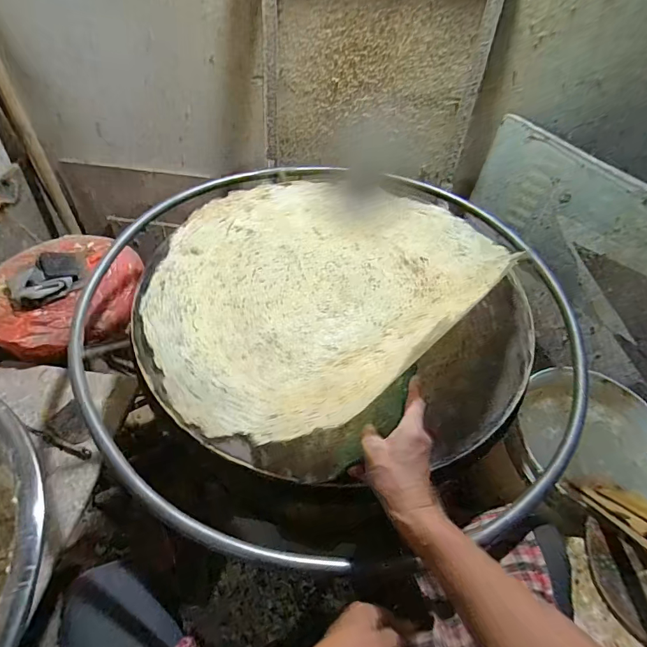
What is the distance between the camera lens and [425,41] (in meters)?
0.855

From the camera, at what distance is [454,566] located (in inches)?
14.15

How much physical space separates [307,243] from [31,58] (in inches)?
34.07

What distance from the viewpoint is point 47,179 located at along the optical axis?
1.126 meters

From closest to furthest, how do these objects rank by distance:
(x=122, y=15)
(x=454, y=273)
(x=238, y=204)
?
(x=454, y=273) → (x=238, y=204) → (x=122, y=15)

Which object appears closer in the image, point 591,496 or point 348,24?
point 591,496

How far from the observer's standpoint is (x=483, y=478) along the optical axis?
713mm

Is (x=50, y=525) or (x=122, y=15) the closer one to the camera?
(x=50, y=525)

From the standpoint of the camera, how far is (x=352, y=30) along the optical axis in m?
0.852

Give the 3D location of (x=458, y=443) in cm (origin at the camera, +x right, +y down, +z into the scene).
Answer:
(17.2, 15.2, 51.9)

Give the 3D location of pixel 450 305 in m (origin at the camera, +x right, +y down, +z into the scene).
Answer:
(0.185, -0.026, 0.596)

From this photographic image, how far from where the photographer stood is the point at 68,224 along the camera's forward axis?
1214 millimetres

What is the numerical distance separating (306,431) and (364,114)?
81.2cm

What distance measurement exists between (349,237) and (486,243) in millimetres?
253

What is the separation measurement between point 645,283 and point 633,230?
10.8 cm

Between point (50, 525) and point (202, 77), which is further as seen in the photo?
point (202, 77)

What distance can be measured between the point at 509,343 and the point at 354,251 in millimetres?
303

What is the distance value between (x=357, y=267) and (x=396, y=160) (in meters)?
0.480

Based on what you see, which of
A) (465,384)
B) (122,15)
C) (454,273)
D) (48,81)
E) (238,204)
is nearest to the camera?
(465,384)

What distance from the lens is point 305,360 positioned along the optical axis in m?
0.588

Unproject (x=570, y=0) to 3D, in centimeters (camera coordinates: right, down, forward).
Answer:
(47.8, -62.3, 79.0)

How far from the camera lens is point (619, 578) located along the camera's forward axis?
574 mm

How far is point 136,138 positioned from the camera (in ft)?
3.607
